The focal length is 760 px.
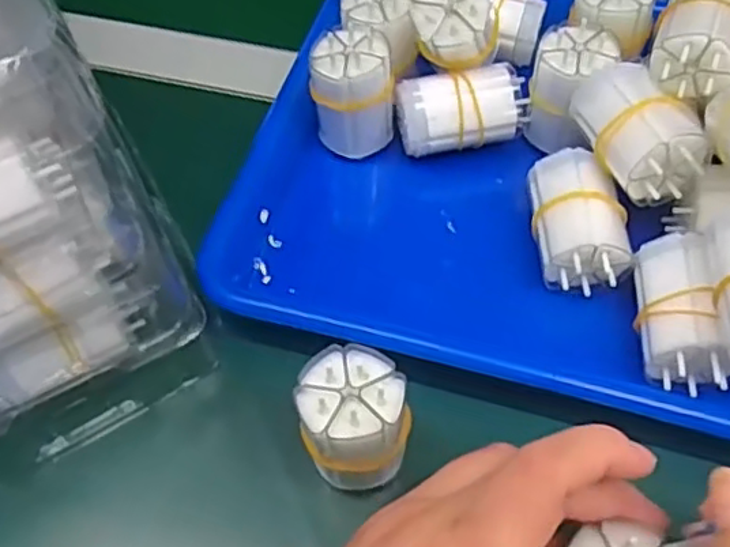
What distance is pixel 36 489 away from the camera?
1.080 ft

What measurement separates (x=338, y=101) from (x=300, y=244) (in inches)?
2.86

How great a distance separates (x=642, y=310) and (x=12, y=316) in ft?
0.837

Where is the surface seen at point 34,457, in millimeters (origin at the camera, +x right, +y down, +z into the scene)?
(-141, 79, 325)

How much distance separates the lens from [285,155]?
0.394 meters

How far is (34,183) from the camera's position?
0.883ft

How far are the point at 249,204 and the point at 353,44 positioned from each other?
92mm

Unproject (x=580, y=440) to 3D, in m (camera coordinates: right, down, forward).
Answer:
(0.064, 0.049, 0.226)

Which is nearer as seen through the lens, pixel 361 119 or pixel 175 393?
pixel 175 393

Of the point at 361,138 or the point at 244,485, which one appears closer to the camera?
the point at 244,485

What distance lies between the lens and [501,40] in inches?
16.39

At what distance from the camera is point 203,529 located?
0.312 metres

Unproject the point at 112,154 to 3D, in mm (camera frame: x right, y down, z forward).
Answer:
(-121, -57, 367)

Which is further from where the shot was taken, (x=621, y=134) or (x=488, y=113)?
(x=488, y=113)

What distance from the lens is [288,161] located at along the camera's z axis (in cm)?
39.5

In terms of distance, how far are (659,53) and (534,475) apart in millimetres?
225

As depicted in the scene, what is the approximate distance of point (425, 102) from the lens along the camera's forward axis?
0.378m

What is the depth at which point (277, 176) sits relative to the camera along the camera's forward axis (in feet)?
1.276

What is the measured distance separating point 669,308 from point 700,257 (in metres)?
0.026

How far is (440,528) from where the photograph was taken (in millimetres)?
219

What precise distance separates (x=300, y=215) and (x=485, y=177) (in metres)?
0.098
